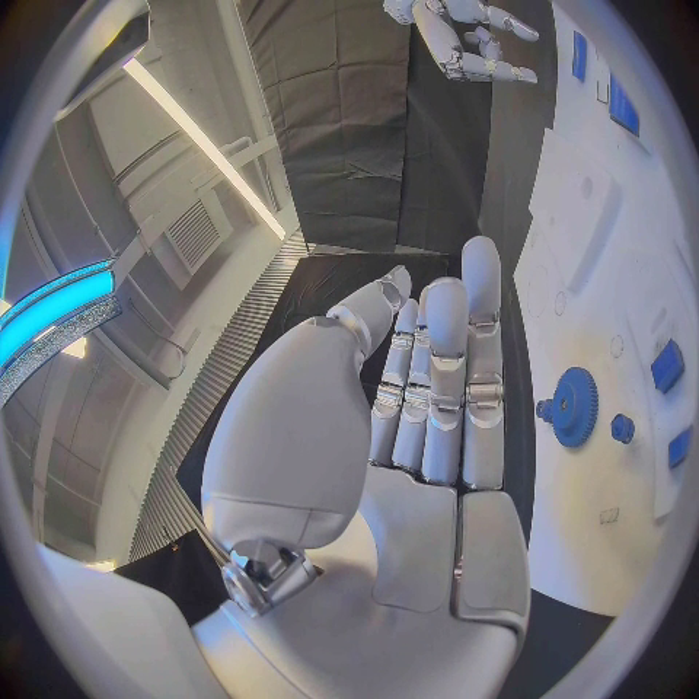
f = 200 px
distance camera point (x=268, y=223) 77.8 inches
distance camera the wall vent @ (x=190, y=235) 63.2 inches
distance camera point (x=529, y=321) 9.2 inches
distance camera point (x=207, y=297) 72.3 inches
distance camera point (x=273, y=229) 82.2 inches
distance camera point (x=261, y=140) 69.7 inches
